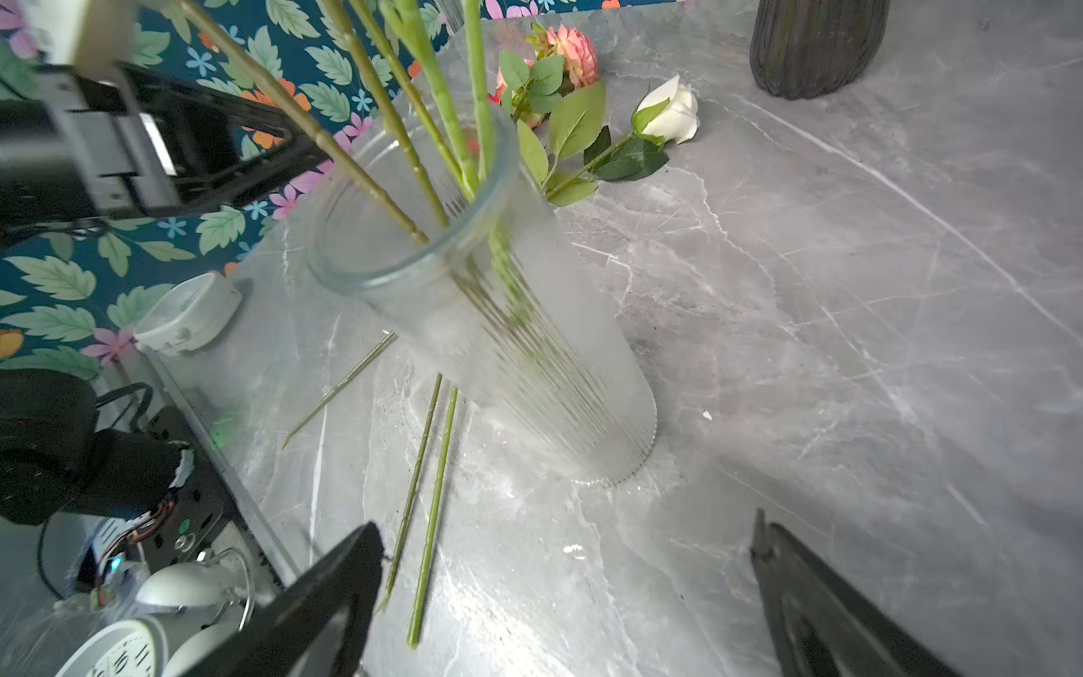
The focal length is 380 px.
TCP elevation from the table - 14.9 centimeters.
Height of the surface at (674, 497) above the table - 0.0 centimeters.
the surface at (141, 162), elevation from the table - 20.2 centimeters.
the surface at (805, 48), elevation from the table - 4.0 centimeters.
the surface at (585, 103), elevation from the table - 6.9 centimeters.
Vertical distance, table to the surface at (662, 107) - 4.3 centimeters.
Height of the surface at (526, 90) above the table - 5.0 centimeters.
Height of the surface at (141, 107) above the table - 21.6 centimeters.
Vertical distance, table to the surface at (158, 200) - 18.8 centimeters.
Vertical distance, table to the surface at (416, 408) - 0.0 centimeters.
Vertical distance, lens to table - 25.0 centimeters.
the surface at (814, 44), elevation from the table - 4.3 centimeters.
